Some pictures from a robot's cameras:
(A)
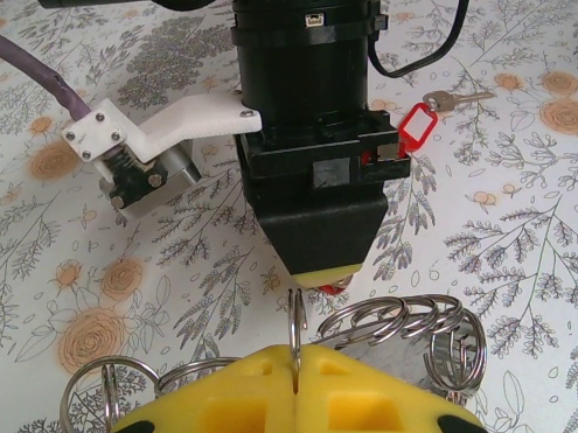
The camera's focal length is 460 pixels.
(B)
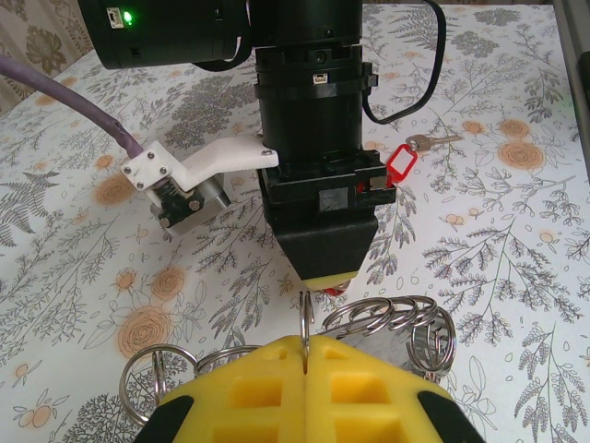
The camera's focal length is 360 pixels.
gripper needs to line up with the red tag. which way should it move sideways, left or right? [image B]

right

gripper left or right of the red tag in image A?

left

